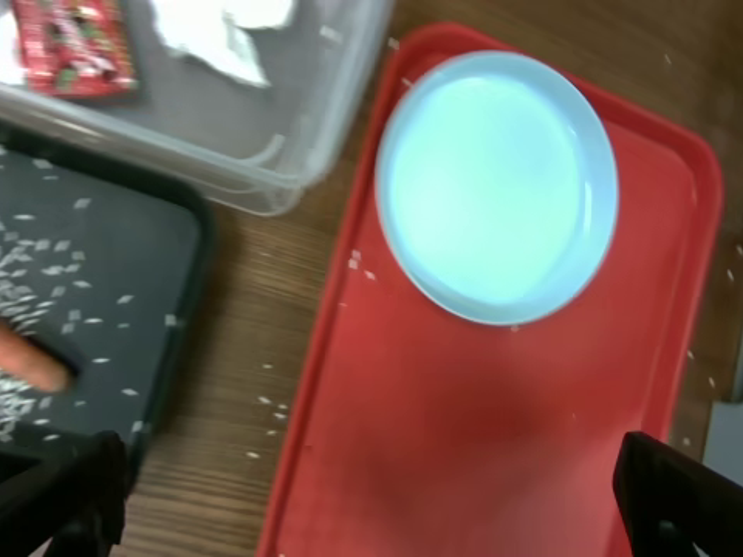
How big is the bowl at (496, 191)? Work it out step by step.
Real size ≈ 18.3 cm
Opposite edges: (496, 53), (496, 324)
Apparent size = 324 - 53 = 271 px
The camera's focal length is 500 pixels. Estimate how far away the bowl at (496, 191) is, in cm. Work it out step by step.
Distance = focal length × real size / apparent size = 500 × 18.3 / 271 = 33.8 cm
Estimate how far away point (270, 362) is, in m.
0.325
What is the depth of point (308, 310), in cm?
33.1
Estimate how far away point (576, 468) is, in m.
0.391
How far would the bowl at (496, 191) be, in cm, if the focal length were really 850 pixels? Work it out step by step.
Distance = focal length × real size / apparent size = 850 × 18.3 / 271 = 57.4 cm
